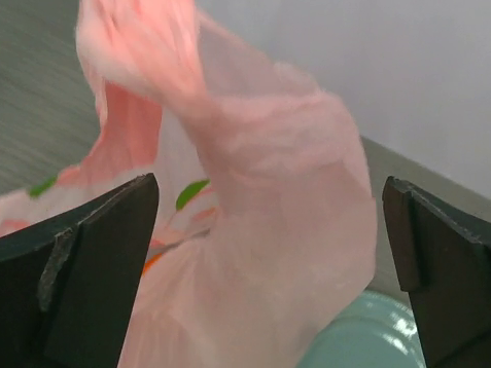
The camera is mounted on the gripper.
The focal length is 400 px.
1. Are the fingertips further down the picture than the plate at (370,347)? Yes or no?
No
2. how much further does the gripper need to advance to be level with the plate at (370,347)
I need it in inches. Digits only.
0.7
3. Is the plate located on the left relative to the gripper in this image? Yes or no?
No
